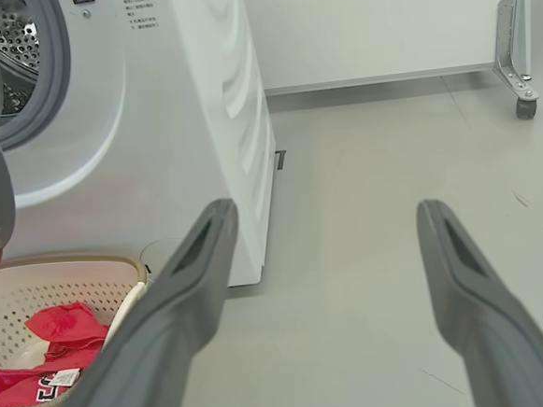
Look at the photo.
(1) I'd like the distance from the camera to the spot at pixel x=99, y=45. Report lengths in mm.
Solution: About 518 millimetres
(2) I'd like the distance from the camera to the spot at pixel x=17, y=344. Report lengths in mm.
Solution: About 699 millimetres
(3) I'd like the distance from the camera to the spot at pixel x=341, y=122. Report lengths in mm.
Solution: About 1167 millimetres
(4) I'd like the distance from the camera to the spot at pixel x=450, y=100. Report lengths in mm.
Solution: About 1139 millimetres
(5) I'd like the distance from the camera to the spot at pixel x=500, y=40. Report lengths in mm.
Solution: About 1068 millimetres
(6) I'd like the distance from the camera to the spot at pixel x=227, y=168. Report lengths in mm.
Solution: About 601 millimetres
